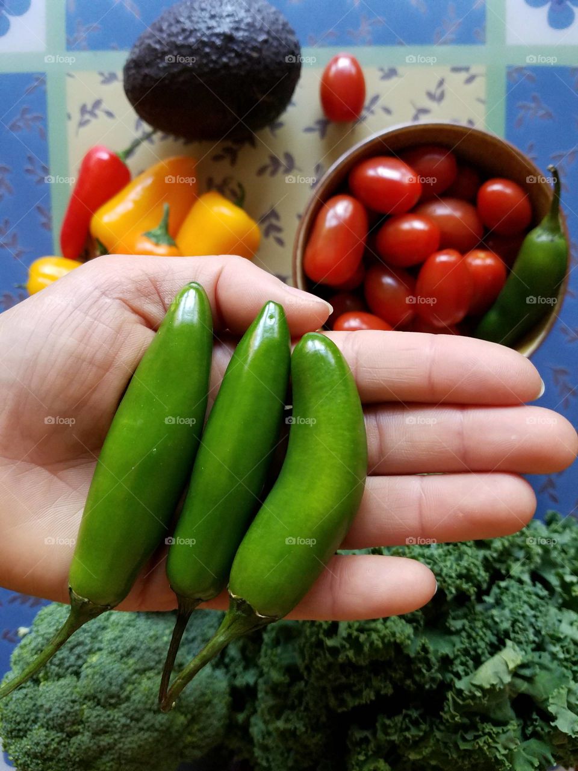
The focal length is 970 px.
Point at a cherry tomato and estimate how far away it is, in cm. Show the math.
Pixel: (336, 241)
Edges: (323, 283), (350, 196)
Apparent size = sqrt((350 - 323)^2 + (283 - 196)^2) = 91 px
True size ≈ 3.8 cm
Depth = focal length * true size / apparent size = 970 * 3.8 / 91 = 40.5 cm
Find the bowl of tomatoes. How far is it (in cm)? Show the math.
Pixel: (422, 230)
Edges: (293, 264), (552, 195)
Apparent size = sqrt((552 - 293)^2 + (264 - 195)^2) = 268 px
True size ≈ 11.3 cm
Depth = focal length * true size / apparent size = 970 * 11.3 / 268 = 40.9 cm
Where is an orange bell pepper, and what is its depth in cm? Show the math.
Pixel: (146, 204)
Edges: (99, 240), (195, 162)
Apparent size = sqrt((195 - 99)^2 + (240 - 162)^2) = 124 px
True size ≈ 5.5 cm
Depth = focal length * true size / apparent size = 970 * 5.5 / 124 = 43.0 cm
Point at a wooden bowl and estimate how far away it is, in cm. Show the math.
Pixel: (464, 151)
Edges: (327, 170), (563, 216)
Apparent size = sqrt((563 - 327)^2 + (216 - 170)^2) = 240 px
True size ≈ 10.0 cm
Depth = focal length * true size / apparent size = 970 * 10.0 / 240 = 40.4 cm
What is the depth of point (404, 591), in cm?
33.2
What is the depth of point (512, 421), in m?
0.343
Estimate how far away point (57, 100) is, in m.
0.435
